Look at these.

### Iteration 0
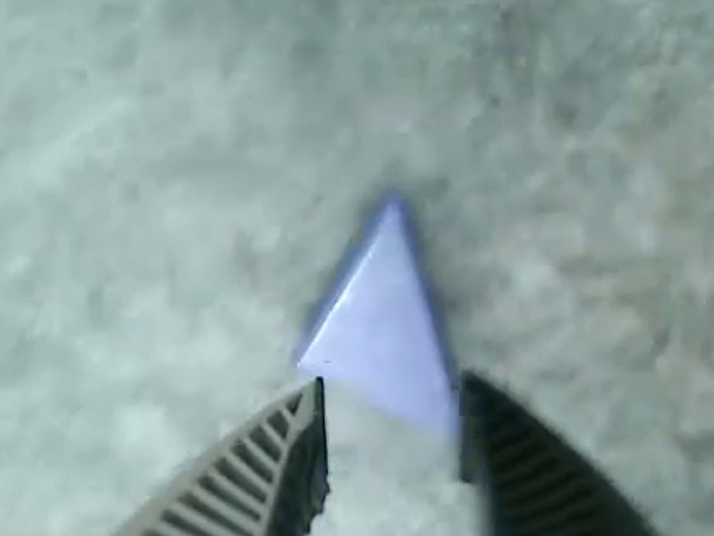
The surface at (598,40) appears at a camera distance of 15 centimetres.
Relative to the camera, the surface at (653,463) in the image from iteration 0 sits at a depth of 19 centimetres.
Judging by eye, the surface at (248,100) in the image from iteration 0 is 15 centimetres from the camera.

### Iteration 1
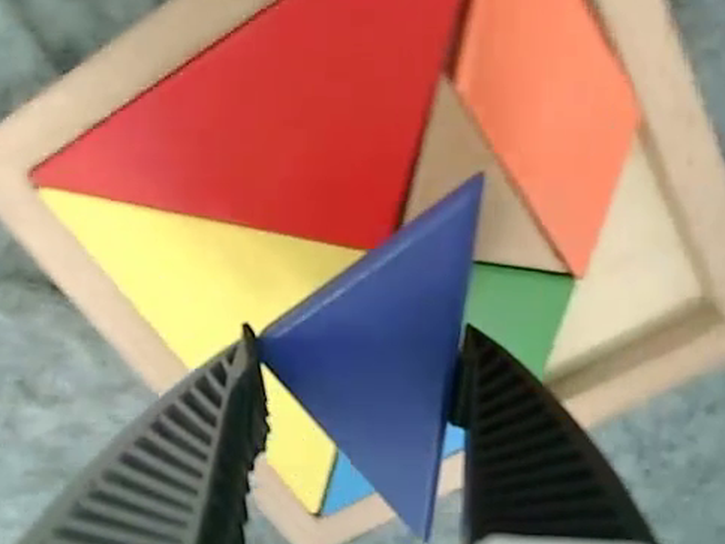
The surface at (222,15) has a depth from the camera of 10 centimetres.
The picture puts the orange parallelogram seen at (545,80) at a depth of 11 centimetres.

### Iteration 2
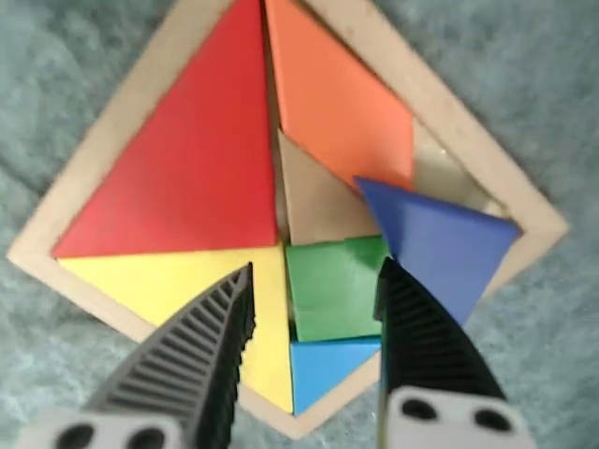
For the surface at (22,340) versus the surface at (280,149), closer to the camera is the surface at (280,149).
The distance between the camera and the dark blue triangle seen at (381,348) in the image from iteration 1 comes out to 12 centimetres.
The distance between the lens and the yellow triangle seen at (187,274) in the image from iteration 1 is 12 centimetres.
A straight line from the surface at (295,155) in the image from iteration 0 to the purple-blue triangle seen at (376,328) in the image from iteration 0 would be 4 centimetres long.
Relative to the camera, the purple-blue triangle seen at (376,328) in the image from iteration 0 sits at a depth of 17 centimetres.
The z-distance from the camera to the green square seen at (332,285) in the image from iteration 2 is 12 centimetres.
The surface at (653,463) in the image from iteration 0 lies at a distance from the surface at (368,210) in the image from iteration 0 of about 10 centimetres.
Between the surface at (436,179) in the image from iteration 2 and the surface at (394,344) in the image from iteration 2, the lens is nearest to the surface at (394,344) in the image from iteration 2.
